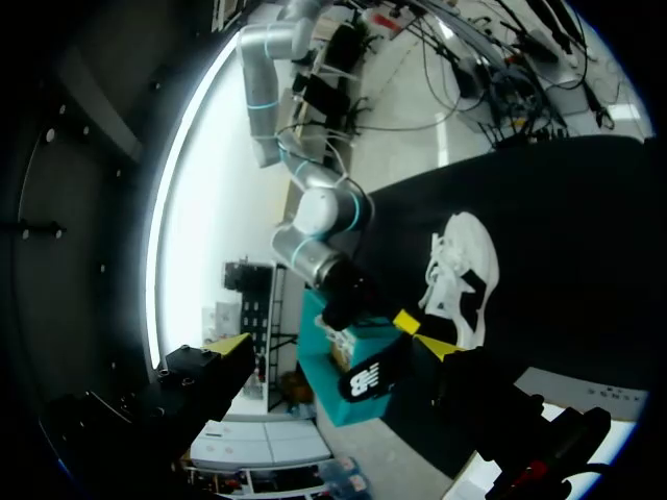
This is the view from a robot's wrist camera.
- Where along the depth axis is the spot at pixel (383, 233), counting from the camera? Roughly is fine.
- approx. 66 centimetres
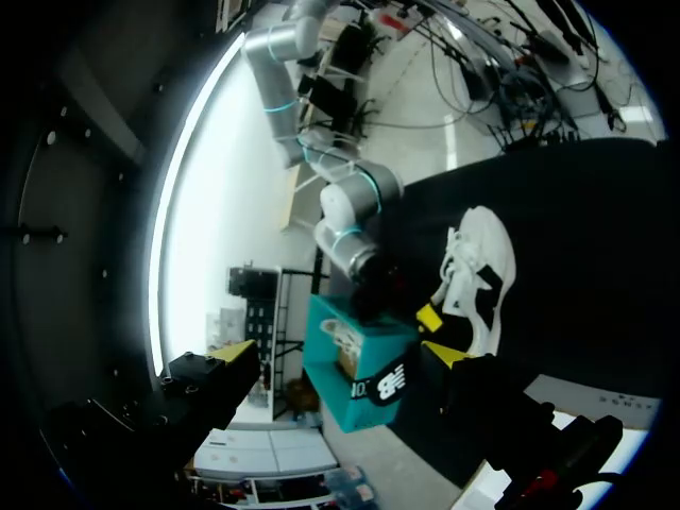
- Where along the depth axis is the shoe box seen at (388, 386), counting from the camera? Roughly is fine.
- approx. 29 centimetres
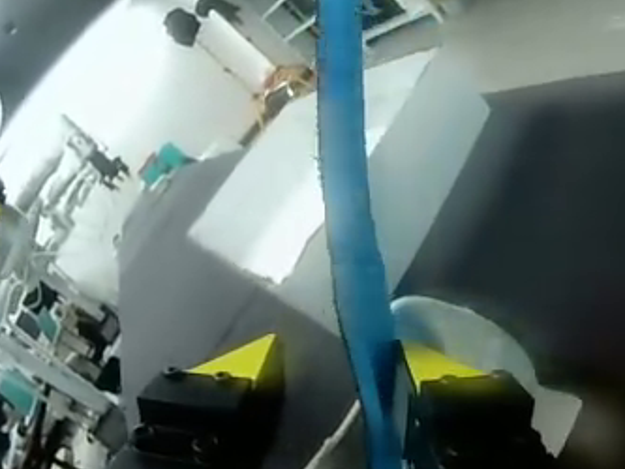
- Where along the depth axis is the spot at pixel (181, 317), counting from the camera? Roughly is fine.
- approx. 73 centimetres
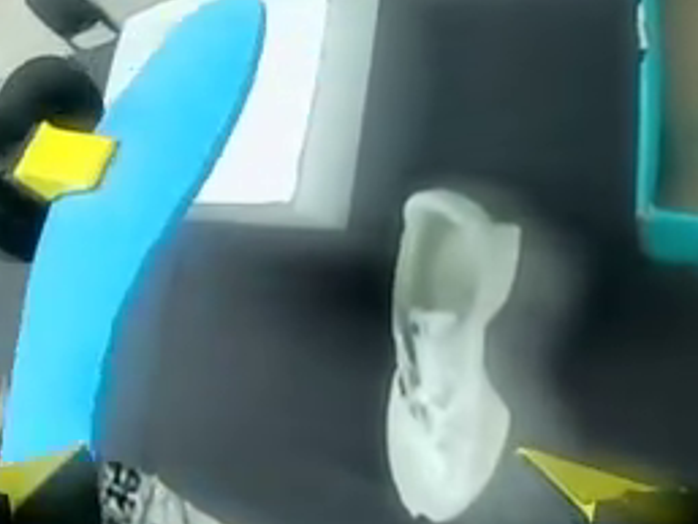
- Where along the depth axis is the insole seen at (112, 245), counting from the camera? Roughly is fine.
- approx. 17 centimetres
